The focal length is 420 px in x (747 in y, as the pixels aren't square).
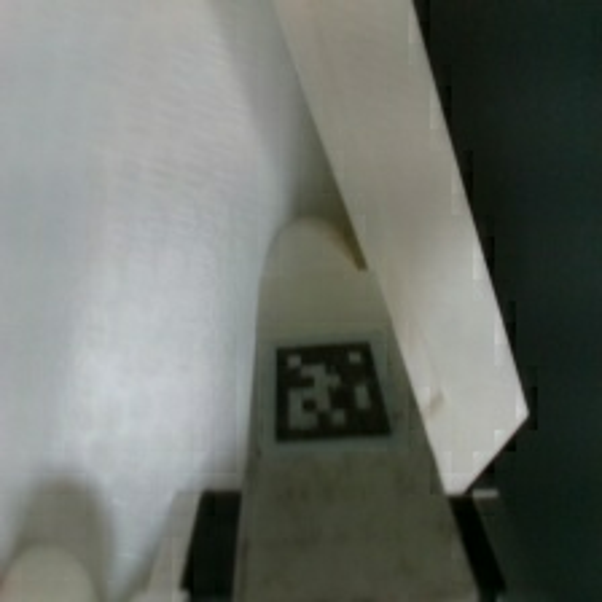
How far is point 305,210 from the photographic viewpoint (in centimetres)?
13.2

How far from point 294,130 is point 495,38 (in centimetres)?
6.3

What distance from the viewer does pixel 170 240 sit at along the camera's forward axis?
0.131 meters

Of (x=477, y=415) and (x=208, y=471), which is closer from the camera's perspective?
(x=477, y=415)

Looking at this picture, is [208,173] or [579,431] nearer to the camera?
[208,173]

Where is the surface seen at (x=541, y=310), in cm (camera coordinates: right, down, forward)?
(8.3, 0.3, 15.0)

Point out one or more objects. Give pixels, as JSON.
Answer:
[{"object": "leg", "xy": [329, 302]}]

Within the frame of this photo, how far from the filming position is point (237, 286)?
0.444 feet

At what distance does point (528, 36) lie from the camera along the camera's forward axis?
0.130 m

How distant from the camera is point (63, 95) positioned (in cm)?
12.0

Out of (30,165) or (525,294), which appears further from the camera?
(525,294)

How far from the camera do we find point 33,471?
0.471ft

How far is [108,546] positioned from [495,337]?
135mm

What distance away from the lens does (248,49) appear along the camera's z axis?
0.121 m

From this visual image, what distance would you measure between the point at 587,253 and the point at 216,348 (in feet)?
0.421

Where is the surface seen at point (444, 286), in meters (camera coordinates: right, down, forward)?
(0.037, -0.001, 0.113)

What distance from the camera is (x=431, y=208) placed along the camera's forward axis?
10.8cm

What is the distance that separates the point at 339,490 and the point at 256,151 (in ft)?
0.260
